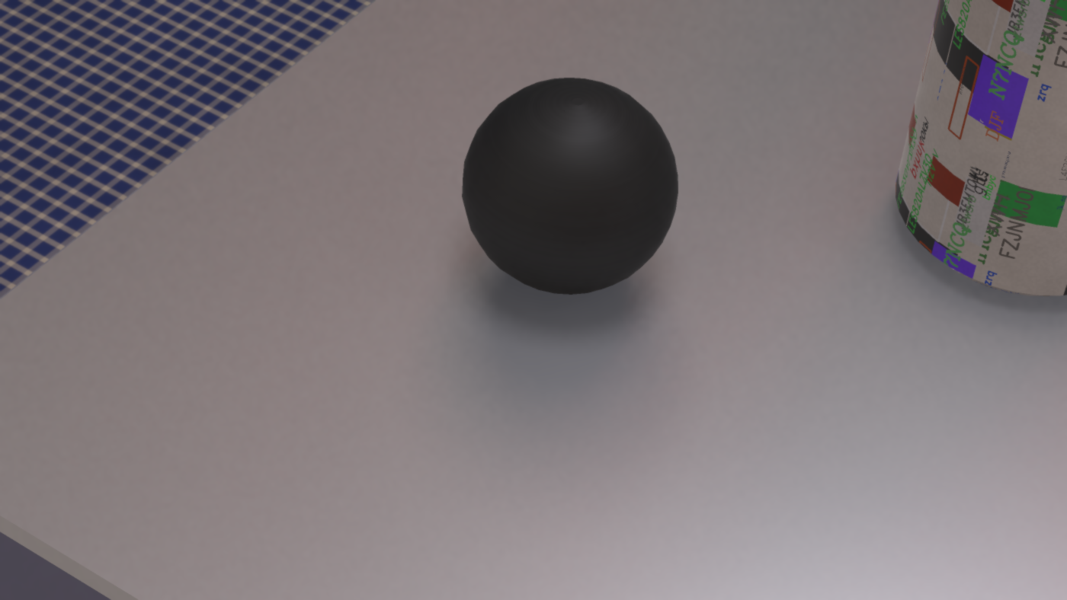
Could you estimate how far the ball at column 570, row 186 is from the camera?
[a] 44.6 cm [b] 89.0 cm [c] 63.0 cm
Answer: a
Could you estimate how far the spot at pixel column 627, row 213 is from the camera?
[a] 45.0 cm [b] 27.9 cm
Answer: a
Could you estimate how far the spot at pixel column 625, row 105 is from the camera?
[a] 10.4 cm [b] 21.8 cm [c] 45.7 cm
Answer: c
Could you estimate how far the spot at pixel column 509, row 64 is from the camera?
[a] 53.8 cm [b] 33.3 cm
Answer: a
